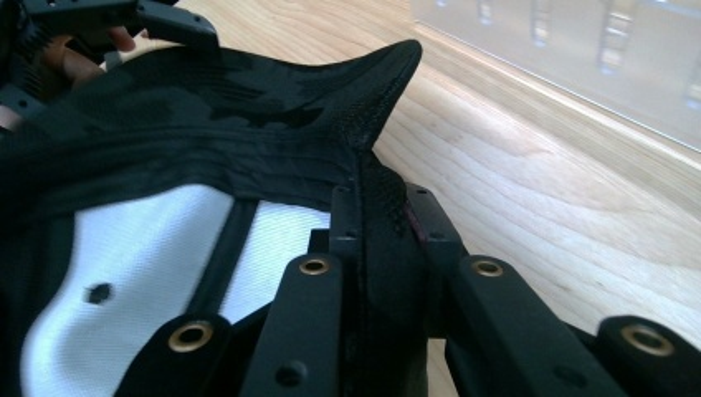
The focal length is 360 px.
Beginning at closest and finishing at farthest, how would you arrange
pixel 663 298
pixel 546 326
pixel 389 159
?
pixel 546 326
pixel 663 298
pixel 389 159

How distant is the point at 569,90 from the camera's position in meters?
0.20

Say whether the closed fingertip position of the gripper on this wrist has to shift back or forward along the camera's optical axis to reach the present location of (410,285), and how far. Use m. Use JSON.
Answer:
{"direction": "back", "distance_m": 0.035}

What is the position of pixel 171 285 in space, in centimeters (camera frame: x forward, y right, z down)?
(17.3, -8.6, 4.2)

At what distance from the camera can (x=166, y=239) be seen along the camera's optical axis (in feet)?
0.59

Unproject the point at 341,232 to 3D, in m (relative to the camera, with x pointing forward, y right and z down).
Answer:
(0.085, -0.002, 0.008)

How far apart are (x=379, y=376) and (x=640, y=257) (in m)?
0.16

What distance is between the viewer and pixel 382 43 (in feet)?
0.93

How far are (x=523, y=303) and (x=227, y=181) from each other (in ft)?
0.54

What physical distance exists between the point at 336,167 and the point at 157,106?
106 millimetres

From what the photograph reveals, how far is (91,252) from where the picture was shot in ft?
0.60

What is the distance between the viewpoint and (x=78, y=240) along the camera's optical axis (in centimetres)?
18.6

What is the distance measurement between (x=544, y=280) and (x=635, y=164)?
7.6 centimetres

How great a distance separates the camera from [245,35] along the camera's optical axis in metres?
0.36

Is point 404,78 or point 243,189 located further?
point 243,189

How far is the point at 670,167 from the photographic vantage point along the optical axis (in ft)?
0.56

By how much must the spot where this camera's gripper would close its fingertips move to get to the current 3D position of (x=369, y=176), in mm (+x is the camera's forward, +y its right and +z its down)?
(4, -2, -14)

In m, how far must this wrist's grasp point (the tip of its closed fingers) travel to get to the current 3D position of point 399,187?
0.01

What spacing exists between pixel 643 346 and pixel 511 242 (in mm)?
131

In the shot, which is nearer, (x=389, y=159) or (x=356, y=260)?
(x=356, y=260)

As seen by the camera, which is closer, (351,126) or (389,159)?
(351,126)

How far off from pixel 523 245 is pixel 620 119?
8.8 centimetres

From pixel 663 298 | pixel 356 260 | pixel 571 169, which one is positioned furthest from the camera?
pixel 571 169

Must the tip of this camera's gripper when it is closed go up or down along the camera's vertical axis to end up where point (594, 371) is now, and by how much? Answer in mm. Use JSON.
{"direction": "down", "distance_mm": 17}

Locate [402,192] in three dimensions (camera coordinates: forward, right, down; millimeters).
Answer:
(109, 16, -2)

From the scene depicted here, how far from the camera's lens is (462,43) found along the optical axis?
0.25 meters

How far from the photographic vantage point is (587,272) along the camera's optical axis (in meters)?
0.16
